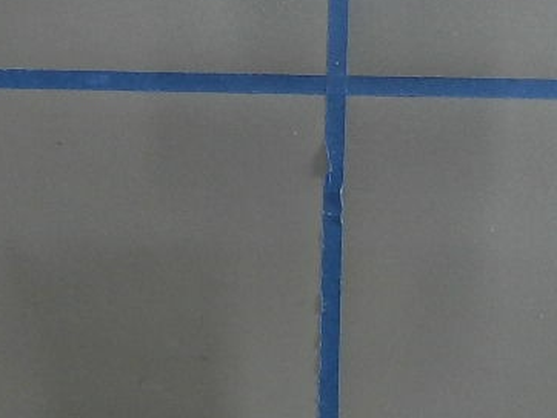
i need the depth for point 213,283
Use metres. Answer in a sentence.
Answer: From where the picture was taken, point 213,283 is about 0.359 m away.
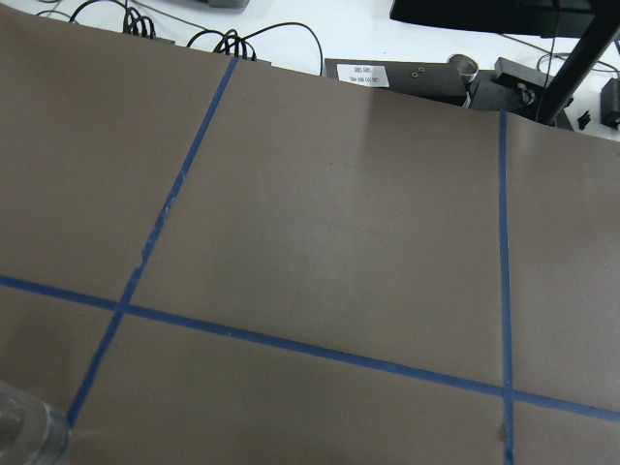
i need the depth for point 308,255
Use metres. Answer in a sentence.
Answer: From where the picture was taken, point 308,255 is about 0.510 m away.
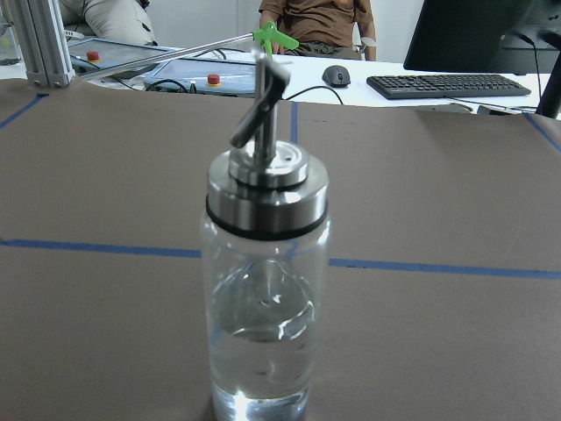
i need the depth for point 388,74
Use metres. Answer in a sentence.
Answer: From where the picture was taken, point 388,74 is about 1.212 m away.
